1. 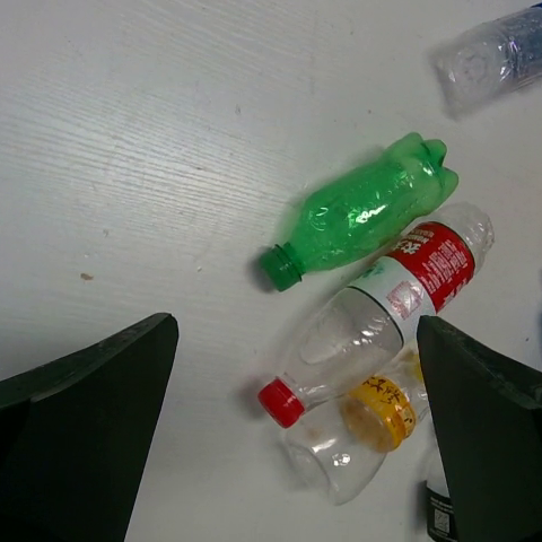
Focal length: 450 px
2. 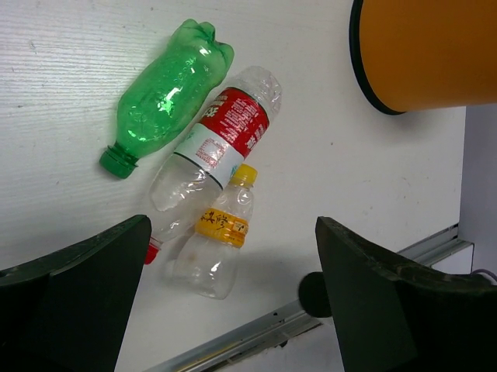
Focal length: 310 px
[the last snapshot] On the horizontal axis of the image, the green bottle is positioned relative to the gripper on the left.
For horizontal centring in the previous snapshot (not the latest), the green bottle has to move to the left.
